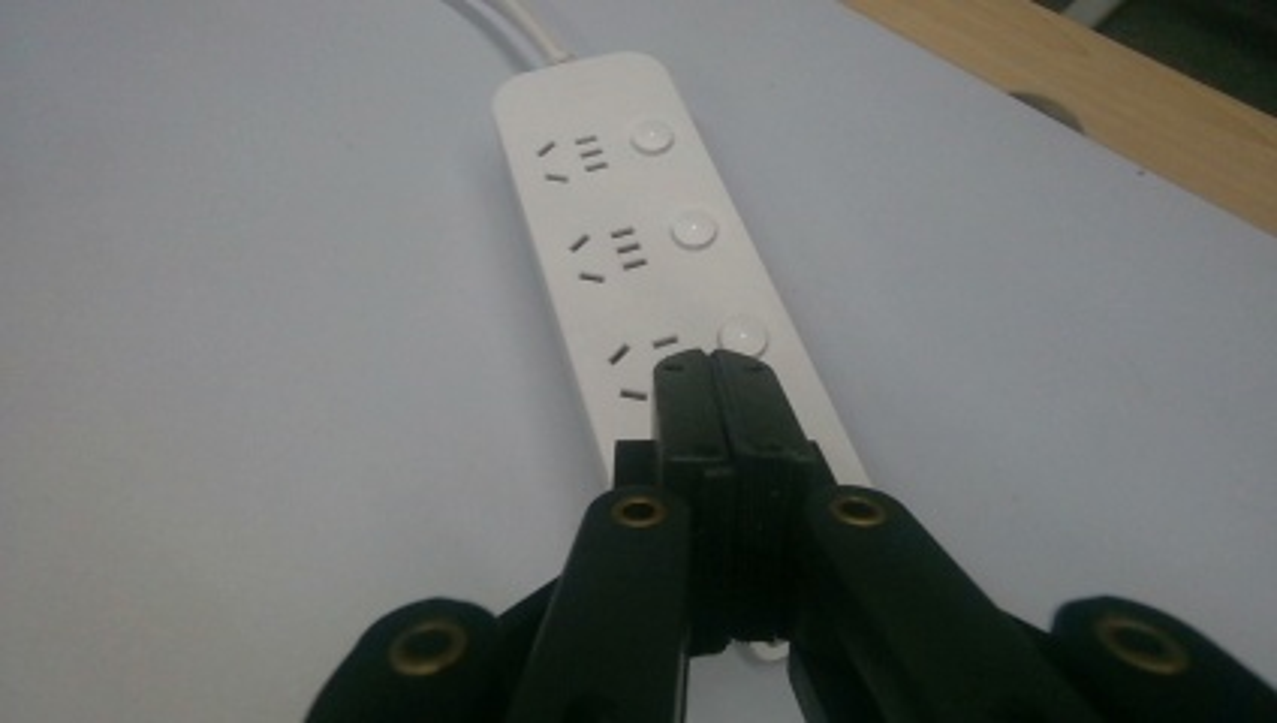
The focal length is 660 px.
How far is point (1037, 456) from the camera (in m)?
0.212
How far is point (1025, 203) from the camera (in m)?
0.257
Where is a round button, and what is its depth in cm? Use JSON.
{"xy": [742, 332], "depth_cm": 19.2}
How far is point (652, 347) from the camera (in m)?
0.191
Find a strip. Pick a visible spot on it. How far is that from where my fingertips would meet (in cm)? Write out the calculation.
Where the fingertips would meet: pixel (688, 411), depth: about 11.2 cm
Strip: pixel (649, 227), depth: about 21.0 cm
Forward = object depth - fingertip depth = 21.0 - 11.2 = 9.8 cm
Right of the fingertips: about -0.5 cm
Down from the fingertips: about -5.2 cm
Distance = sqrt(forward^2 + right^2 + down^2) = sqrt(9.8^2 + (-0.5)^2 + (-5.2)^2) = 11.1 cm
